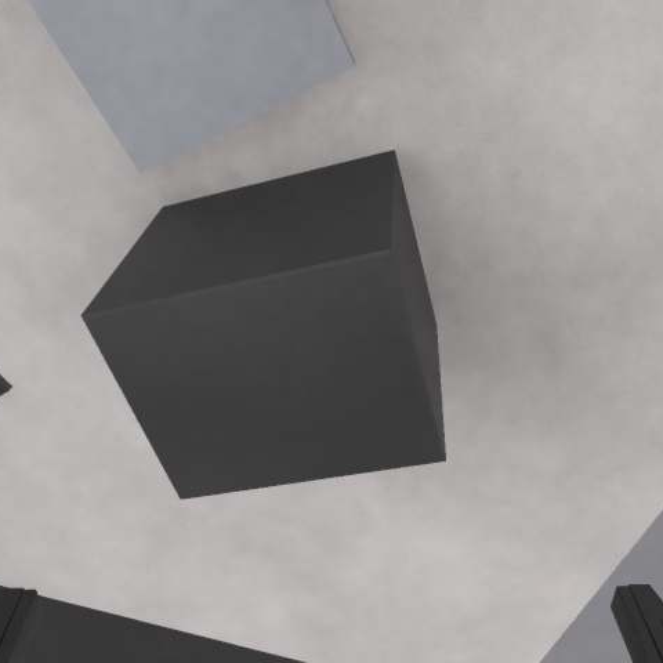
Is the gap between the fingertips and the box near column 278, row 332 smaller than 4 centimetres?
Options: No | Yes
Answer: No
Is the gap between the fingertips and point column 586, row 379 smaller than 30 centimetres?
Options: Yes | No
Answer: Yes
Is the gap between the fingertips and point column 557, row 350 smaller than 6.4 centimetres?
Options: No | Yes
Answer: No
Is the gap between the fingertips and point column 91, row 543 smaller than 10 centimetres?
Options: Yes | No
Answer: No
